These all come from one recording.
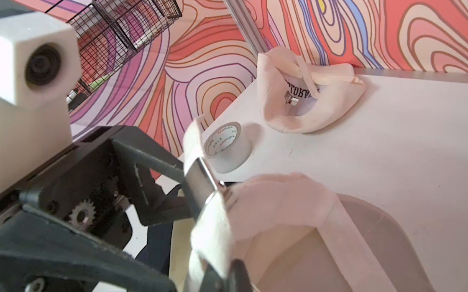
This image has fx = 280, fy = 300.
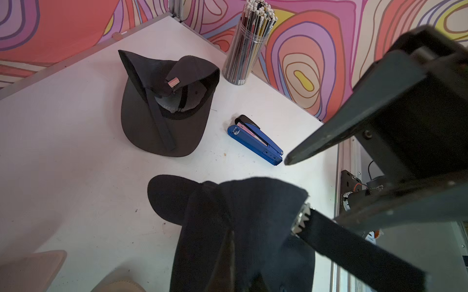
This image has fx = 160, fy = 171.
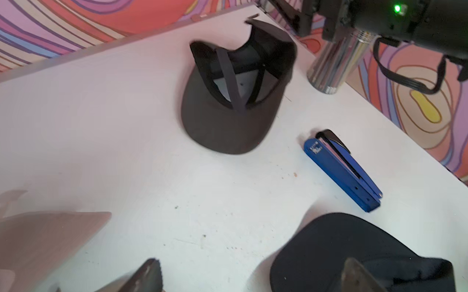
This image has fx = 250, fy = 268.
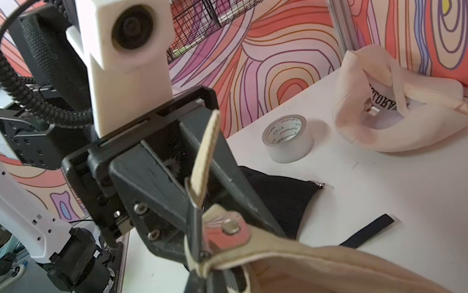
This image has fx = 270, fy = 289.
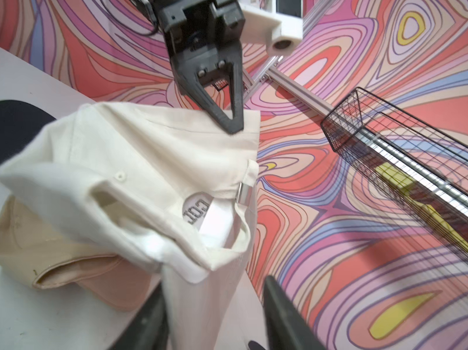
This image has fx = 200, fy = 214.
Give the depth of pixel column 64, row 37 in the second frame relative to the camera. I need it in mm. 354 mm
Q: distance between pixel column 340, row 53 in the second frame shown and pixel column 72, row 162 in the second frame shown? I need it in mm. 689 mm
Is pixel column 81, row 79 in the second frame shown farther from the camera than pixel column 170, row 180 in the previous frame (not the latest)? yes
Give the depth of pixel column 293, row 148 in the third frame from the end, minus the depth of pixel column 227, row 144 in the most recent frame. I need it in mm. 238 mm
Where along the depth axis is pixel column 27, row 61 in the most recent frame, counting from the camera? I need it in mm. 470 mm
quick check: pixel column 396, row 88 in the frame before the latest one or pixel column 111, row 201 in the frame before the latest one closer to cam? pixel column 111, row 201 in the frame before the latest one
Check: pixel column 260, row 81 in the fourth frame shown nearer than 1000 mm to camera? yes
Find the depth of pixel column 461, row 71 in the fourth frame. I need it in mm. 524 mm
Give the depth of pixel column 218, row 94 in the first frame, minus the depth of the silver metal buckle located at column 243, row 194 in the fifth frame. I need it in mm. 618 mm
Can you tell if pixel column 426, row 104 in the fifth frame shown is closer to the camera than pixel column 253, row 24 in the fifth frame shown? no
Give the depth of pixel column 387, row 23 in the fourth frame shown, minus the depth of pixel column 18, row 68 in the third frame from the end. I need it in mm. 217 mm
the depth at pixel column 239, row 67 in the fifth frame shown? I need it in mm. 196 mm
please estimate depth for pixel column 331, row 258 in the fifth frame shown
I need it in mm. 508 mm
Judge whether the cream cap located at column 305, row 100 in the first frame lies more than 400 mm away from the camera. yes
